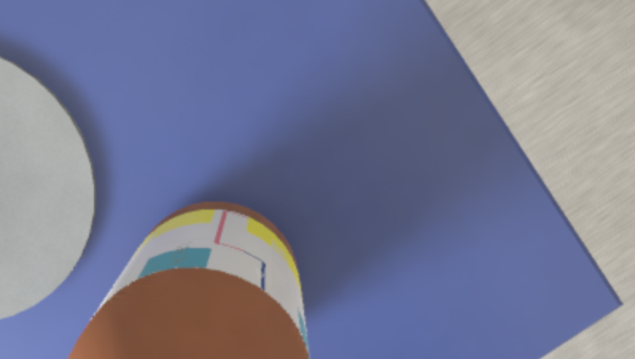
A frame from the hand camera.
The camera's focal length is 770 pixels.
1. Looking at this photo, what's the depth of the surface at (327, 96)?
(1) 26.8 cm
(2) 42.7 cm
1
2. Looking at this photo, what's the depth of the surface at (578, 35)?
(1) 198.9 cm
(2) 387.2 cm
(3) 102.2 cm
3
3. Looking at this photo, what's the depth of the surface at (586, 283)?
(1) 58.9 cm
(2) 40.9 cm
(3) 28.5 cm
3
